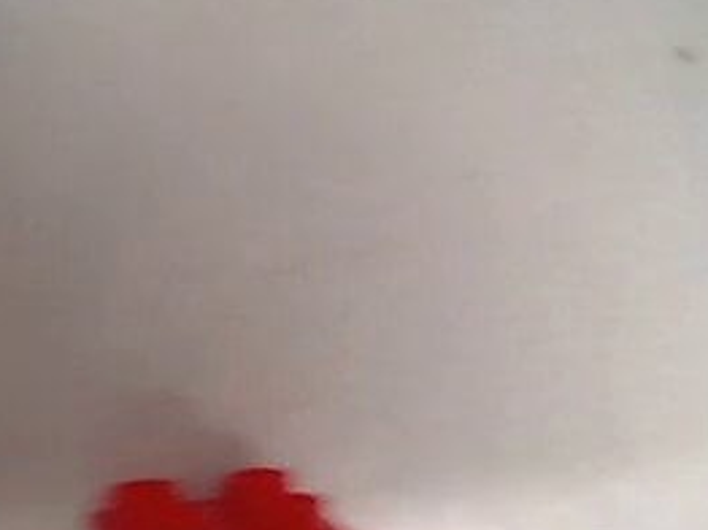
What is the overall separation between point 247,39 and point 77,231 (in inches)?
1.45

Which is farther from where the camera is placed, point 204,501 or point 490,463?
point 490,463

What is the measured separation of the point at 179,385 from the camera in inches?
5.93

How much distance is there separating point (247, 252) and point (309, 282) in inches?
0.41

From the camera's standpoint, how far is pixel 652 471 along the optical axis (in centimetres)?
17.6

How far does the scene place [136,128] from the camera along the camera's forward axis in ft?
0.487

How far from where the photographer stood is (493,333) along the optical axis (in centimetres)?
16.7

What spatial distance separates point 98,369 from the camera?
5.78 inches

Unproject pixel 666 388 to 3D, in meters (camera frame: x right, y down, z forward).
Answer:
(0.048, 0.019, 0.176)

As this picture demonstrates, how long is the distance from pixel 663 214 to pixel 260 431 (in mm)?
72

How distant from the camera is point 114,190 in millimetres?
148

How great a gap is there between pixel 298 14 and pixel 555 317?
6.0cm

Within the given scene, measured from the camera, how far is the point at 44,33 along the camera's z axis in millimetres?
144

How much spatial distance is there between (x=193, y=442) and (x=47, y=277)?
0.032 m

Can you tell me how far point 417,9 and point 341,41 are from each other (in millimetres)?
13

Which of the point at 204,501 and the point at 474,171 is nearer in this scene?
the point at 204,501

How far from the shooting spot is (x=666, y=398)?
0.176 meters

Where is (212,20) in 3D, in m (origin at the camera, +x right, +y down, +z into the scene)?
(-0.020, -0.035, 0.152)

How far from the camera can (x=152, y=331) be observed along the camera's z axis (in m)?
0.149

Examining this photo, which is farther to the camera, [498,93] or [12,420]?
[498,93]

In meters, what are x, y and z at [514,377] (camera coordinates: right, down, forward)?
(0.024, 0.017, 0.168)
